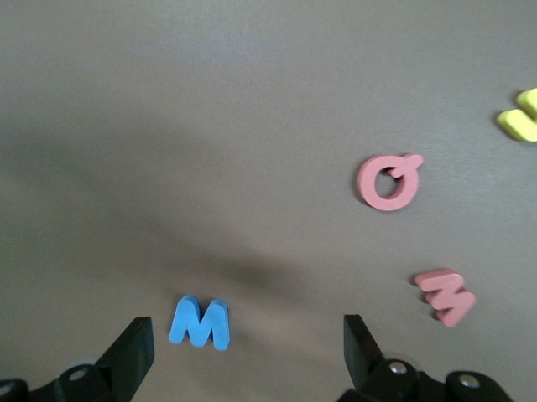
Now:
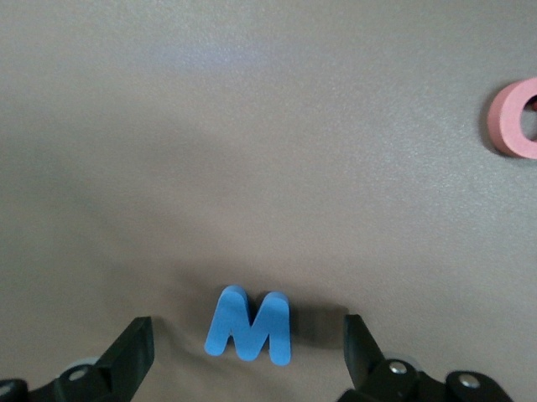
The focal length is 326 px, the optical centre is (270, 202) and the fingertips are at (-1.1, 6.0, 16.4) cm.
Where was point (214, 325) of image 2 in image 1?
[174, 322]
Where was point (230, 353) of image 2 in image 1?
[186, 342]
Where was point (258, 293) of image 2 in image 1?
[206, 300]
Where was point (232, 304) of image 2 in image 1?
[187, 309]
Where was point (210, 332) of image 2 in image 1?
[172, 327]
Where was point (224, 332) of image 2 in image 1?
[182, 327]
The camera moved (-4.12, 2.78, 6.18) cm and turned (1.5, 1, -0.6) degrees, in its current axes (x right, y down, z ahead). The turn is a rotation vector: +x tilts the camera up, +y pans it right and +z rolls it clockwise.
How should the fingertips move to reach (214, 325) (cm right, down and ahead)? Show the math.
Match in image 1: (174, 322)
Lens distortion: small
Without the rotation = (174, 322) rotated by (-1.5, -1, 0.6) degrees = (165, 331)
Disparity in x = 165 − 214 = -49 px
Pixels from centre = 165 − 270 = -105 px
Depth = (focal length × move right − pixels from centre × move ahead) ÷ disparity = (326 × (-4.12) − (-105) × 6.18) ÷ (-49) = (-1343.12 − (-648.9)) ÷ (-49) = -694.22 ÷ (-49) = 14.2 cm
Right of the camera = (x − centre x) × depth ÷ focal length = (214 − 270) × 14.2 ÷ 326 = -2.4 cm
Down from the camera = (y − centre y) × depth ÷ focal length = (325 − 202) × 14.2 ÷ 326 = 5.4 cm
From the fingertips = (right, down, depth) − fingertips = (-2.4, 5.4, 14.2) − (-1.1, 6.0, 16.4) = (-1.3, -0.6, -2.2) cm
Is that point where the fingertips would close? yes
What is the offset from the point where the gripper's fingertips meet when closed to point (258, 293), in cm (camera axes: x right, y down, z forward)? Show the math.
Match in image 1: (206, 300)
Lens distortion: small
Without the rotation = (206, 300) rotated by (-1.5, -1, 0.6) degrees = (198, 309)
Disparity in x = 198 − 258 = -60 px
Pixels from centre = 198 − 270 = -72 px
Depth = (focal length × move right − pixels from centre × move ahead) ÷ disparity = (326 × (-4.12) − (-72) × 6.18) ÷ (-60) = (-1343.12 − (-444.96)) ÷ (-60) = -898.16 ÷ (-60) = 15.0 cm
Right of the camera = (x − centre x) × depth ÷ focal length = (258 − 270) × 15.0 ÷ 326 = -0.6 cm
Down from the camera = (y − centre y) × depth ÷ focal length = (293 − 202) × 15.0 ÷ 326 = 4.2 cm
From the fingertips = (right, down, depth) − fingertips = (-0.6, 4.2, 15.0) − (-1.1, 6.0, 16.4) = (0.5, -1.8, -1.4) cm
Is that point where the fingertips would close? no
